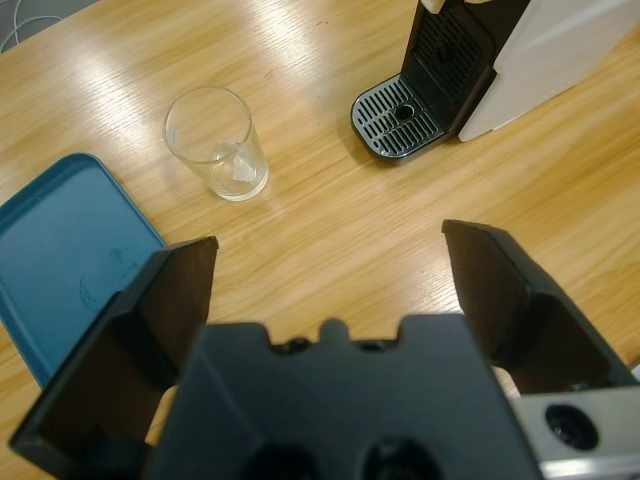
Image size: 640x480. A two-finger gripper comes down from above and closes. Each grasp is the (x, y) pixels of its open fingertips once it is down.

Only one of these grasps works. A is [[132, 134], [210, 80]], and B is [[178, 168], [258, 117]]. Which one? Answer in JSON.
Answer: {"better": "B", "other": "misses"}

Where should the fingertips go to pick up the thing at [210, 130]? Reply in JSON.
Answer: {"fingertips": [[173, 165], [259, 114]]}

